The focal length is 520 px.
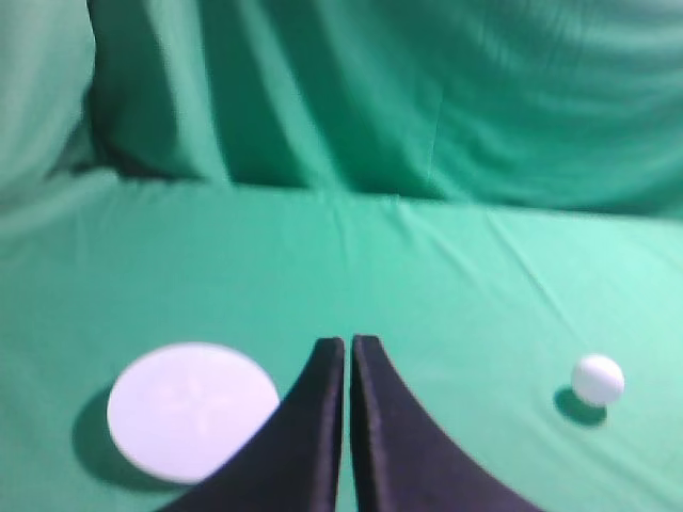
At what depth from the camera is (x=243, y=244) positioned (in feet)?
1.932

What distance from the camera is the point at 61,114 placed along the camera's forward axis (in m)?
0.602

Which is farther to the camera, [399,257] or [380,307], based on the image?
[399,257]

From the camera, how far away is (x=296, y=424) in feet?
0.264

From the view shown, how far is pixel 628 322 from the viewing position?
1.834ft

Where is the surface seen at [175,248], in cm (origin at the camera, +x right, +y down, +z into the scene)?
(-17.8, 1.0, 56.2)

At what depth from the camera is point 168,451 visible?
33.9 cm

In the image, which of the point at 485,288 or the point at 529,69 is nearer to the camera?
the point at 485,288

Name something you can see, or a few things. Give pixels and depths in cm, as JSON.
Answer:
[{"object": "plate", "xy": [193, 410], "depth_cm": 37.0}]

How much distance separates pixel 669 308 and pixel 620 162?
0.285 meters

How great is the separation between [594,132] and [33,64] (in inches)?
28.51

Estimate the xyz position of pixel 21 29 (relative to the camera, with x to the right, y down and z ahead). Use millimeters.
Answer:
(-310, -203, 513)

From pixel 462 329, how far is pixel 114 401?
31.0 cm

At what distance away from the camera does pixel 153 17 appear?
0.602 meters

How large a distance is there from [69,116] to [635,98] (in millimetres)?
750

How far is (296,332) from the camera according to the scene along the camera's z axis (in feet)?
1.548

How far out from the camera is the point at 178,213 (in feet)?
2.067

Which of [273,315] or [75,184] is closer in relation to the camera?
[273,315]
